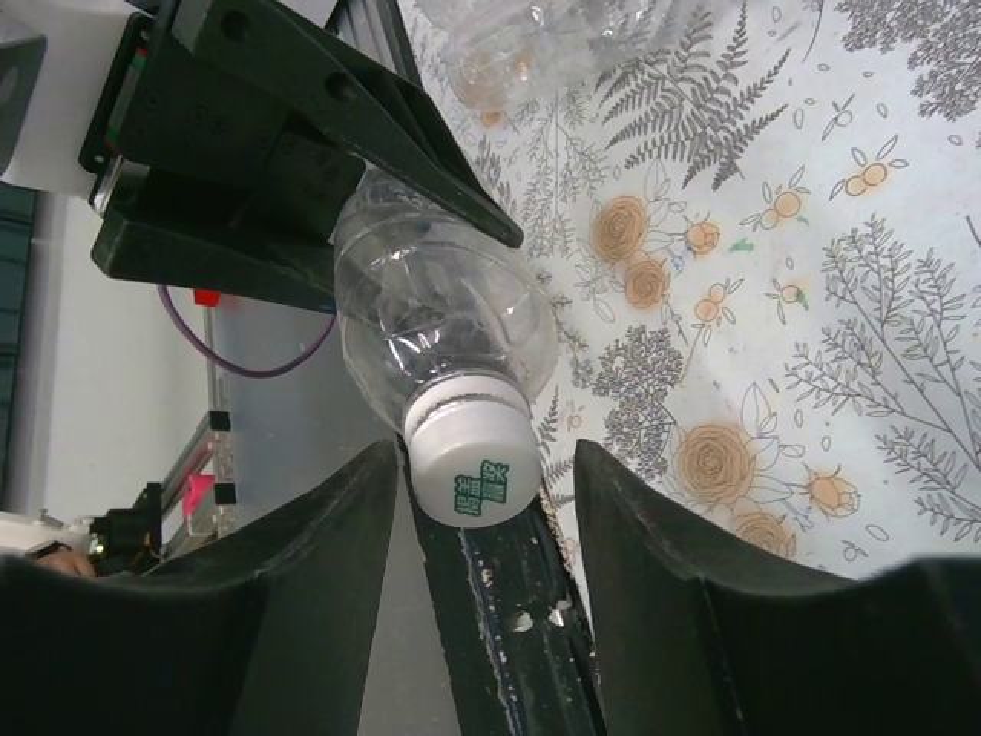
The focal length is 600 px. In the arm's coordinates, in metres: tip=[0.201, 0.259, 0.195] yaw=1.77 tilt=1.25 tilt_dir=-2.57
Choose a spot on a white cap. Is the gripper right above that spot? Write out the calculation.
White cap: pixel (468, 433)
Spot straight below the gripper: (485, 452)
Gap right in the image ≈ 0.014 m (measured parallel to the ground, though from here the point appears left of the landing spot)
Gap up in the image ≈ 0.002 m
Image right, in the arm's axes = (cos(yaw), sin(yaw)) = (cos(1.77), sin(1.77)) = (-0.198, 0.980)
Image up, in the arm's axes = (-sin(yaw), cos(yaw)) = (-0.980, -0.198)
Move = gap right × image right + gap up × image up = 0.014 × (-0.198, 0.980) + 0.002 × (-0.980, -0.198) = (-0.005, 0.013) m
Goal = tip + move = (0.201, 0.259) + (-0.005, 0.013) = (0.196, 0.272) m
Distance to move = √((-0.005)² + 0.013²) = 0.014 m
Lined up (within 0.02 m)? 0.014 < 0.02, so yes
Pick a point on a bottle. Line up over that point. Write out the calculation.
Bottle: pixel (448, 321)
Spot straight below the gripper: (485, 452)
Gap right in the image ≈ -0.005 m
Gap up in the image ≈ 0.033 m
Image right, in the arm's axes = (cos(yaw), sin(yaw)) = (cos(1.77), sin(1.77)) = (-0.198, 0.980)
Image up, in the arm's axes = (-sin(yaw), cos(yaw)) = (-0.980, -0.198)
Move = gap right × image right + gap up × image up = -0.005 × (-0.198, 0.980) + 0.033 × (-0.980, -0.198) = (-0.031, -0.011) m
Goal = tip + move = (0.201, 0.259) + (-0.031, -0.011) = (0.170, 0.248) m
Distance to move = √((-0.031)² + (-0.011)²) = 0.033 m
Lined up already (within 0.02 m)? 0.033 ≥ 0.02, so no
